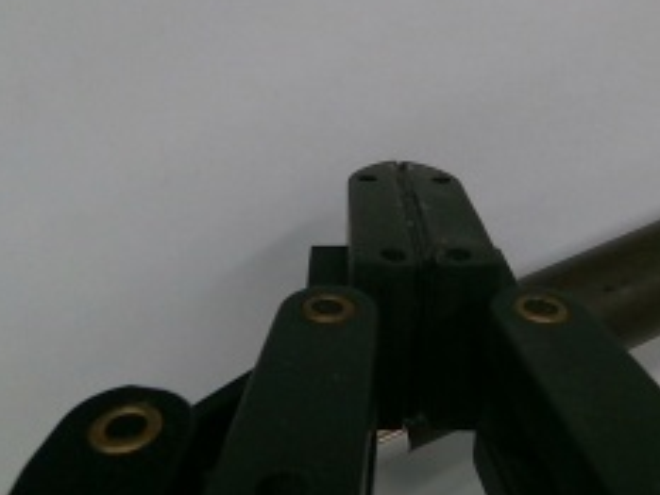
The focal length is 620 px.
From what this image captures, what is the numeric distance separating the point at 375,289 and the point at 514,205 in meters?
0.059

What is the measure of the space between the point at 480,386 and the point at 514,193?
60 millimetres

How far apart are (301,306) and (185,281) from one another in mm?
57

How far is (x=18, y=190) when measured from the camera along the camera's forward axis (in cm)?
13.8

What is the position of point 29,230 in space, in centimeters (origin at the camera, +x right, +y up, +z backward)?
(-6.4, 0.4, -13.4)

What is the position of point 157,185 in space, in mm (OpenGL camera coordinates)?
(-38, 14, -137)

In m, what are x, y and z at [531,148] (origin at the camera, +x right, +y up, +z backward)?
(0.045, 0.022, -0.134)

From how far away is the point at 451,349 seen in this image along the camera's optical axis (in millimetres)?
81

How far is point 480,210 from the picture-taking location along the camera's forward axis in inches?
5.05

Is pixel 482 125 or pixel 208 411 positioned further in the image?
pixel 482 125

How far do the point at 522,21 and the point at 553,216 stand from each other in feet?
0.181

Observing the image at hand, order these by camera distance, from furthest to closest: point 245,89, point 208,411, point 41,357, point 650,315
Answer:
point 245,89 → point 41,357 → point 650,315 → point 208,411

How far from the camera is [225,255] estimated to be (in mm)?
128

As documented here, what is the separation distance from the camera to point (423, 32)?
15.0 cm

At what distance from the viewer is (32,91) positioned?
0.150 metres

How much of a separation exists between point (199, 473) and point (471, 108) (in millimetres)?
104

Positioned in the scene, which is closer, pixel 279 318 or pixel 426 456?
pixel 279 318

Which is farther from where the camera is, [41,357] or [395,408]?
[41,357]

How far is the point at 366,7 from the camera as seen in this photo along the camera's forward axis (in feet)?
0.506

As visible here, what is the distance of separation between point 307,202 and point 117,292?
4.3 centimetres

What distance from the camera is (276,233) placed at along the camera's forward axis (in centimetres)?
12.9

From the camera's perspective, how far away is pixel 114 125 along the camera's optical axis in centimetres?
14.4

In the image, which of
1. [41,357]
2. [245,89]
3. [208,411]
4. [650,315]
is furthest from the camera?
[245,89]
